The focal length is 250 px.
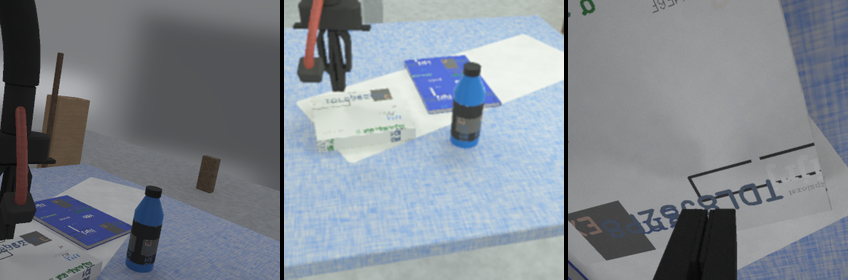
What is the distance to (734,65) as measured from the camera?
0.105 m

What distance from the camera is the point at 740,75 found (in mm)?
107

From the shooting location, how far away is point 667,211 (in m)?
0.157

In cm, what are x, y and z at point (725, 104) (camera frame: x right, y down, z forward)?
(0.9, -1.7, 11.5)

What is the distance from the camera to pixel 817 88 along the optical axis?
12.9 centimetres

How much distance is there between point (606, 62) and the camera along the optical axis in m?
0.116

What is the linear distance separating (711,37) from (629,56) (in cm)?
3.7

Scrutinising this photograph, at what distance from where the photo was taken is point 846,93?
0.127m

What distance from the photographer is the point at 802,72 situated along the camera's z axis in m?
0.126

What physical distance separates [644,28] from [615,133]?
2.14 inches

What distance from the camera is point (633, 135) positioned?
0.133 meters

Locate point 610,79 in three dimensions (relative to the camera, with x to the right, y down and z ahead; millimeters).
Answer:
(-42, -27, 120)

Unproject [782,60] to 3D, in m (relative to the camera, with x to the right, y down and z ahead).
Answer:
(0.032, -0.034, 0.100)

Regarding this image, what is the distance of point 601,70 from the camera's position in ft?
0.389
